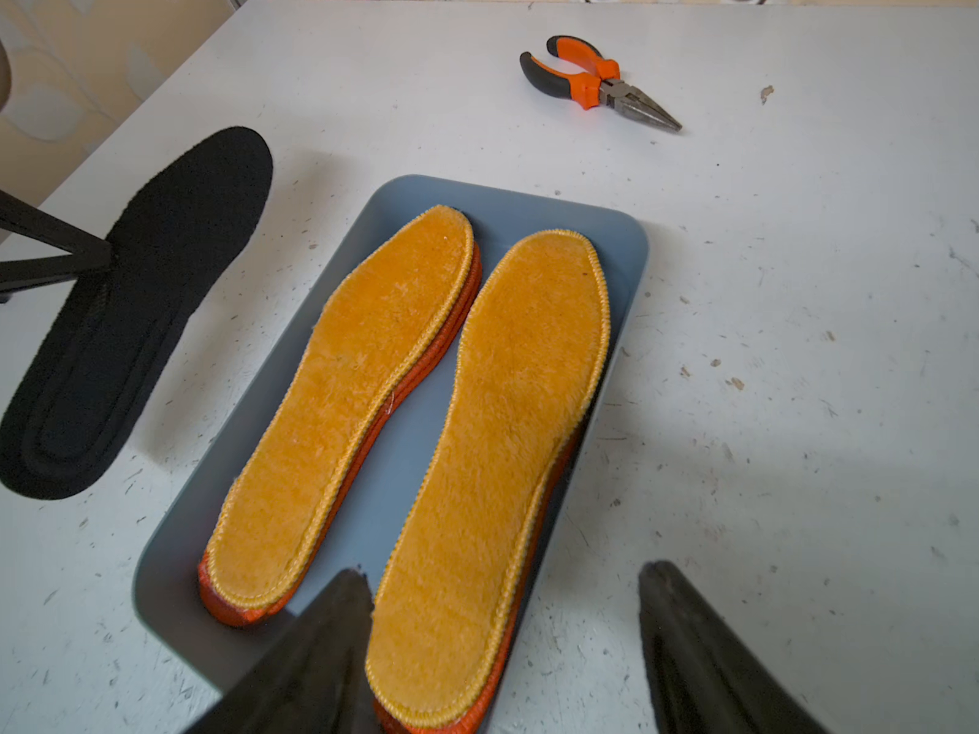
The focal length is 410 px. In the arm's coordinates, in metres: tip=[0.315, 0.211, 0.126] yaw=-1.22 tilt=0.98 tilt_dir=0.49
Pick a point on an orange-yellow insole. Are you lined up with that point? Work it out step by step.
Orange-yellow insole: at (534, 336)
Spot straight below the gripper: (547, 599)
Error right in the image ~ 0.002 m
Error up in the image ~ 0.115 m
Image right, in the arm's axes = (cos(yaw), sin(yaw)) = (cos(-1.22), sin(-1.22)) = (0.344, -0.939)
Image up, in the arm's axes = (-sin(yaw), cos(yaw)) = (0.939, 0.344)
Move = error right * image right + error up * image up = 0.002 * (0.344, -0.939) + 0.115 * (0.939, 0.344) = (0.109, 0.038) m
Target = tip + move = (0.315, 0.211) + (0.109, 0.038) = (0.424, 0.249) m
Length of the move = sqrt(0.109**2 + 0.038**2) = 0.115 m
Lined up (within 0.02 m)? 0.115 >= 0.02, so no
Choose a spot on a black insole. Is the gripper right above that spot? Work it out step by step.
Black insole: at (183, 229)
Spot straight below the gripper: (547, 599)
Error right in the image ~ -0.233 m
Error up in the image ~ 0.204 m
Image right, in the arm's axes = (cos(yaw), sin(yaw)) = (cos(-1.22), sin(-1.22)) = (0.344, -0.939)
Image up, in the arm's axes = (-sin(yaw), cos(yaw)) = (0.939, 0.344)
Move = error right * image right + error up * image up = -0.233 * (0.344, -0.939) + 0.204 * (0.939, 0.344) = (0.111, 0.289) m
Target = tip + move = (0.315, 0.211) + (0.111, 0.289) = (0.426, 0.500) m
Length of the move = sqrt(0.111**2 + 0.289**2) = 0.310 m
Lined up (within 0.02 m)? 0.310 >= 0.02, so no
